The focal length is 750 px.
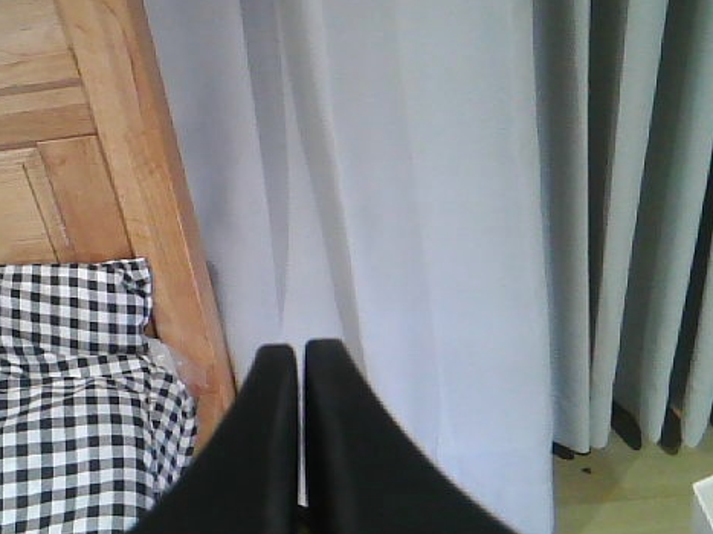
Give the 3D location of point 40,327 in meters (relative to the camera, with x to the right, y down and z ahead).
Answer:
(-0.328, 0.063, 0.773)

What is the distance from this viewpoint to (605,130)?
98.9cm

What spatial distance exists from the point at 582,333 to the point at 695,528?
45.7cm

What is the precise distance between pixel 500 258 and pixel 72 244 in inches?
19.46

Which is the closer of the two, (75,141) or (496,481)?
(75,141)

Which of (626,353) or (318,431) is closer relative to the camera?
(318,431)

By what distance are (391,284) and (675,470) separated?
65.8 centimetres

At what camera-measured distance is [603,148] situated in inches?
39.40

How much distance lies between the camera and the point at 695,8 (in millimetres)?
919

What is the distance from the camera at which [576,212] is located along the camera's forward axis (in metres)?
1.021

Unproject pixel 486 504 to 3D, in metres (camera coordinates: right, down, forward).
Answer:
(0.174, 0.321, 1.084)

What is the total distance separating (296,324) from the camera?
37.81 inches

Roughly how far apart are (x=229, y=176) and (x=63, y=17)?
0.279 meters

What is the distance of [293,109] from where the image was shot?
0.839 meters

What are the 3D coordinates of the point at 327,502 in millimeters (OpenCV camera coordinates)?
(-3, 26, 87)

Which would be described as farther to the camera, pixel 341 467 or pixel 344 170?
pixel 344 170

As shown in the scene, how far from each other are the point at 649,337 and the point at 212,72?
2.502 ft

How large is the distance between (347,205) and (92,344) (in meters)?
0.310

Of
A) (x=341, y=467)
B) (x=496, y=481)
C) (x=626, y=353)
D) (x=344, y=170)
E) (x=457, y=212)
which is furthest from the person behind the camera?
(x=626, y=353)

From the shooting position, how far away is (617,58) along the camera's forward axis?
0.925 meters

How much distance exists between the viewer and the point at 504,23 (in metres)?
0.797

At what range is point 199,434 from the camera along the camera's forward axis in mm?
880

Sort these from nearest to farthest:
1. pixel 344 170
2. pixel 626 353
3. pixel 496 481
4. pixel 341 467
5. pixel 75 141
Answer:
1. pixel 341 467
2. pixel 75 141
3. pixel 344 170
4. pixel 496 481
5. pixel 626 353
